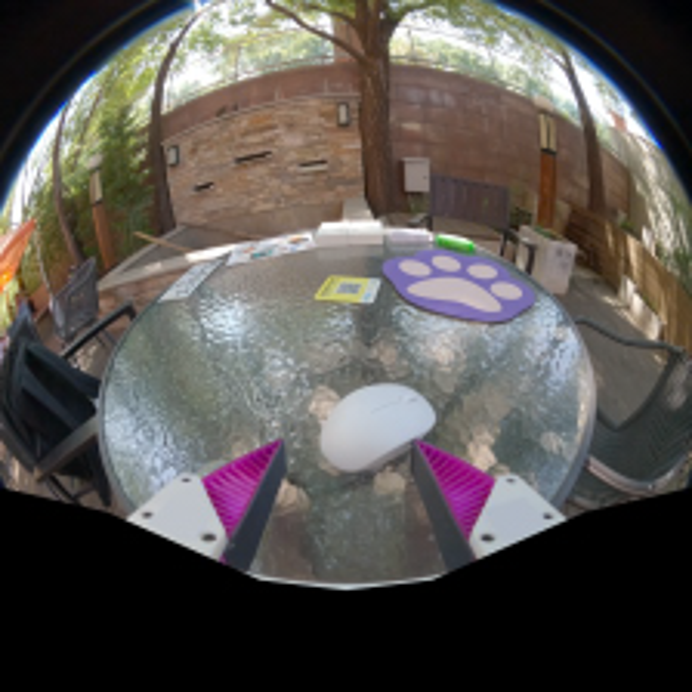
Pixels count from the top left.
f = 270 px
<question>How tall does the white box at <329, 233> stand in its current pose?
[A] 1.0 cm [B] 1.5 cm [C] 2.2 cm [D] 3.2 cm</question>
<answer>D</answer>
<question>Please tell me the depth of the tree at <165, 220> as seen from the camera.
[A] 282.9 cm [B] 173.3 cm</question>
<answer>A</answer>
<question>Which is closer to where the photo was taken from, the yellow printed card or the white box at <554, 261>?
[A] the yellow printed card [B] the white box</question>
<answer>A</answer>
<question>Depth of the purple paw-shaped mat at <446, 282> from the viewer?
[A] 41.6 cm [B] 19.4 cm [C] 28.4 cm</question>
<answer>A</answer>
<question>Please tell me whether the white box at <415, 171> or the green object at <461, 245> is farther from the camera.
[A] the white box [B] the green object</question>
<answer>A</answer>
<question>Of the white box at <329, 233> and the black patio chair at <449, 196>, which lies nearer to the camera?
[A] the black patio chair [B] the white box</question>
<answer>B</answer>
